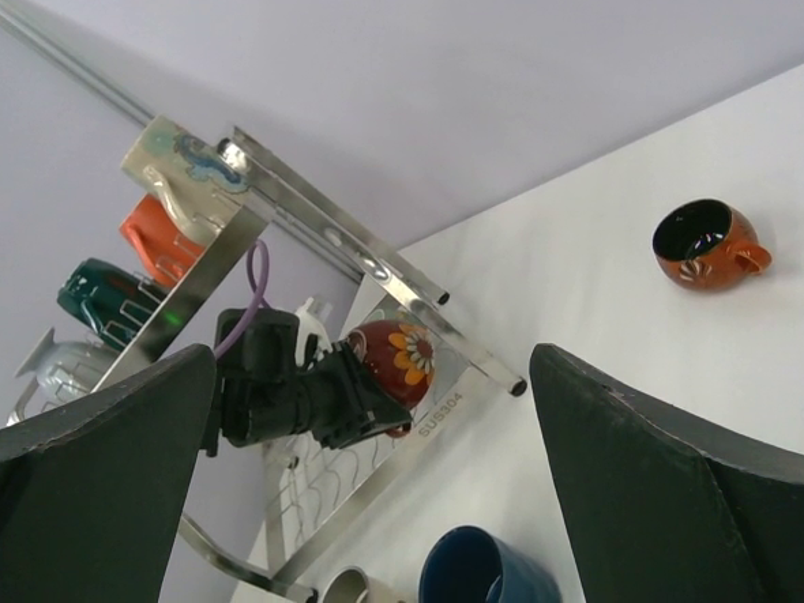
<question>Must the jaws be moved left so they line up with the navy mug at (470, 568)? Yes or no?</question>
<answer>no</answer>
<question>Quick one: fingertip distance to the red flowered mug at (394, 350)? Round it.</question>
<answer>~44 centimeters</answer>
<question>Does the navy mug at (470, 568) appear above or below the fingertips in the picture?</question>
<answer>below</answer>
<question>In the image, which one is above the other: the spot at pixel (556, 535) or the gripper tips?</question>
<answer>the gripper tips</answer>
